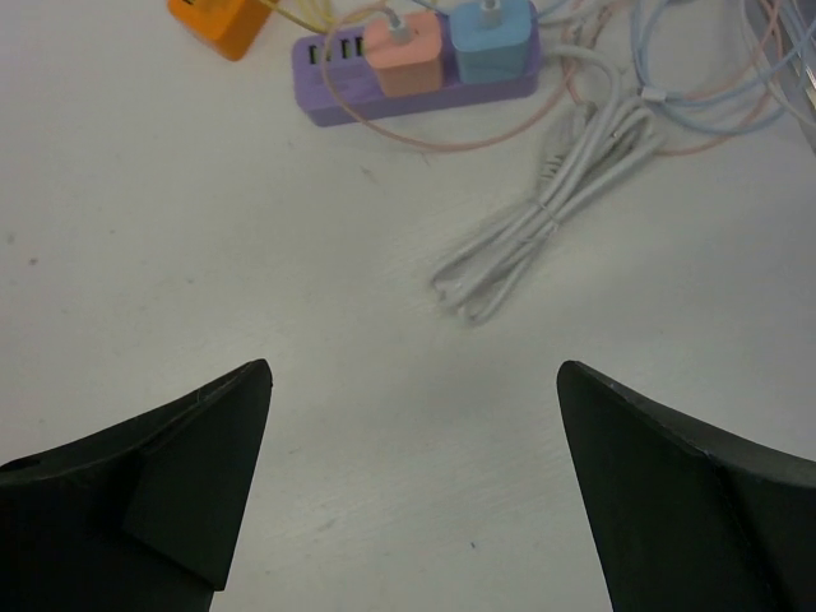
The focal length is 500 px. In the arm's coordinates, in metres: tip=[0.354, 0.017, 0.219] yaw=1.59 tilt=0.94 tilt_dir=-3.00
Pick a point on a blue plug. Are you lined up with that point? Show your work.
Blue plug: at (492, 42)
Where the gripper would land, going straight down: (464, 355)
Error right in the image ≈ 0.021 m
Error up in the image ≈ 0.170 m
Image right, in the arm's axes = (cos(yaw), sin(yaw)) = (cos(1.59), sin(1.59)) = (-0.019, 1.000)
Image up, in the arm's axes = (-sin(yaw), cos(yaw)) = (-1.000, -0.019)
Move = error right × image right + error up × image up = 0.021 × (-0.019, 1.000) + 0.170 × (-1.000, -0.019) = (-0.170, 0.018) m
New position = tip + move = (0.354, 0.017) + (-0.170, 0.018) = (0.184, 0.035) m
Length of the move = √((-0.170)² + 0.018²) = 0.171 m
Lined up (within 0.02 m)? 0.171 ≥ 0.02, so no
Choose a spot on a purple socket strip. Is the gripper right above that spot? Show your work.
Purple socket strip: at (429, 103)
Where the gripper would land, going straight down: (464, 355)
Error right in the image ≈ -0.022 m
Error up in the image ≈ 0.166 m
Image right, in the arm's axes = (cos(yaw), sin(yaw)) = (cos(1.59), sin(1.59)) = (-0.019, 1.000)
Image up, in the arm's axes = (-sin(yaw), cos(yaw)) = (-1.000, -0.019)
Move = error right × image right + error up × image up = -0.022 × (-0.019, 1.000) + 0.166 × (-1.000, -0.019) = (-0.166, -0.025) m
New position = tip + move = (0.354, 0.017) + (-0.166, -0.025) = (0.188, -0.008) m
Length of the move = √((-0.166)² + (-0.025)²) = 0.168 m
Lined up (within 0.02 m)? 0.168 ≥ 0.02, so no
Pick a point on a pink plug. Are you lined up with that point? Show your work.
Pink plug: at (406, 54)
Where the gripper would land, going straight down: (464, 355)
Error right in the image ≈ -0.026 m
Error up in the image ≈ 0.168 m
Image right, in the arm's axes = (cos(yaw), sin(yaw)) = (cos(1.59), sin(1.59)) = (-0.019, 1.000)
Image up, in the arm's axes = (-sin(yaw), cos(yaw)) = (-1.000, -0.019)
Move = error right × image right + error up × image up = -0.026 × (-0.019, 1.000) + 0.168 × (-1.000, -0.019) = (-0.168, -0.029) m
New position = tip + move = (0.354, 0.017) + (-0.168, -0.029) = (0.186, -0.012) m
Length of the move = √((-0.168)² + (-0.029)²) = 0.170 m
Lined up (within 0.02 m)? 0.170 ≥ 0.02, so no
